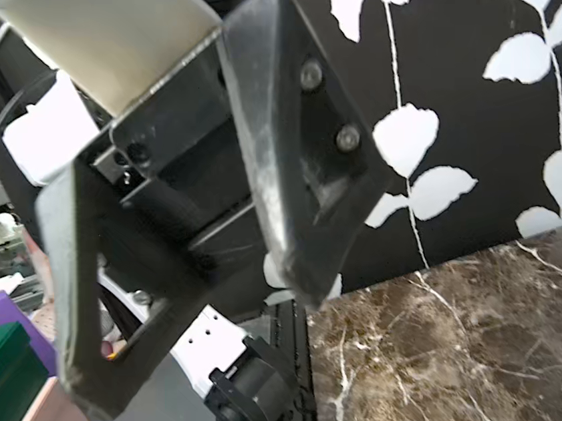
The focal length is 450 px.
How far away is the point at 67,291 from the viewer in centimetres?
13.2

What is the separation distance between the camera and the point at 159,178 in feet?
0.488

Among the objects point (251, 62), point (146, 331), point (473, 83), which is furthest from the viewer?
point (473, 83)

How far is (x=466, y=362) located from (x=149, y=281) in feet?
1.557

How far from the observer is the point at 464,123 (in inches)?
26.29

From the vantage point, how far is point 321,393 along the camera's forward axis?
552 mm

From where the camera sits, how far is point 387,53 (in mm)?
636

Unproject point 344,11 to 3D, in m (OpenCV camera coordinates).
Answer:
(0.085, -0.239, 0.619)

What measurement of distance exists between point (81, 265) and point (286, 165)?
72mm

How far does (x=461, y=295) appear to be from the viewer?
629 millimetres

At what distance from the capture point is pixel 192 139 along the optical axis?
0.139 meters

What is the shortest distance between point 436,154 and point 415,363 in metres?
0.299

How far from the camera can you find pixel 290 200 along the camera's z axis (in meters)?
0.101

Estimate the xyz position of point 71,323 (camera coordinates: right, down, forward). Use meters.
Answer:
(-0.059, 0.031, 0.128)

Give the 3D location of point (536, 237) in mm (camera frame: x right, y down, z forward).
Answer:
(399, 43, 683)

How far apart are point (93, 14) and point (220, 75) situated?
35 millimetres

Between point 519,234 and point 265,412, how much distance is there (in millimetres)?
537

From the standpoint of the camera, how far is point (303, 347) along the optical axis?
64.2 cm

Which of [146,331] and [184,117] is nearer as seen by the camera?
[184,117]

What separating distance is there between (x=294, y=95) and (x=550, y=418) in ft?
1.518

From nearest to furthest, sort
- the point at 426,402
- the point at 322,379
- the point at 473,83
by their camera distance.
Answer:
the point at 426,402 < the point at 322,379 < the point at 473,83

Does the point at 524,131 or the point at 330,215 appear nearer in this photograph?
the point at 330,215

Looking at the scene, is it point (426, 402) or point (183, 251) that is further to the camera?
point (426, 402)
